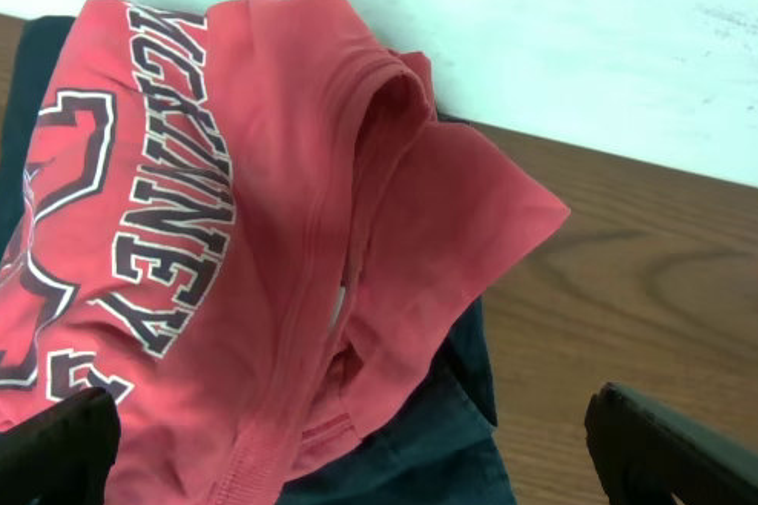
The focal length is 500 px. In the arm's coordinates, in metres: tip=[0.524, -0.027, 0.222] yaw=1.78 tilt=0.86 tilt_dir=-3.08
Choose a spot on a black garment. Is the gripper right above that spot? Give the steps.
Black garment: pixel (424, 465)
Where the gripper would land: (303, 426)
Gap right in the picture ≈ 0.053 m
Gap up in the picture ≈ -0.015 m
Picture right, in the arm's axes = (cos(yaw), sin(yaw)) = (cos(1.78), sin(1.78)) = (-0.208, 0.978)
Picture up, in the arm's axes = (-sin(yaw), cos(yaw)) = (-0.978, -0.208)
Move = gap right · picture right + gap up · picture up = 0.053 · (-0.208, 0.978) + (-0.015) · (-0.978, -0.208) = (0.004, 0.055) m
New position = tip + move = (0.524, -0.027) + (0.004, 0.055) = (0.528, 0.028) m
Length of the move = √(0.004² + 0.055²) = 0.055 m
Lined up (within 0.02 m)? 0.055 ≥ 0.02, so no
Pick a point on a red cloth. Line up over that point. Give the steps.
Red cloth: pixel (253, 183)
Where the gripper would land: (303, 426)
Gap right in the picture ≈ -0.028 m
Gap up in the picture ≈ 0.103 m
Picture right, in the arm's axes = (cos(yaw), sin(yaw)) = (cos(1.78), sin(1.78)) = (-0.208, 0.978)
Picture up, in the arm's axes = (-sin(yaw), cos(yaw)) = (-0.978, -0.208)
Move = gap right · picture right + gap up · picture up = -0.028 · (-0.208, 0.978) + 0.103 · (-0.978, -0.208) = (-0.095, -0.049) m
New position = tip + move = (0.524, -0.027) + (-0.095, -0.049) = (0.429, -0.076) m
Length of the move = √((-0.095)² + (-0.049)²) = 0.107 m
Lined up to begin with (within 0.02 m)? 0.107 ≥ 0.02, so no
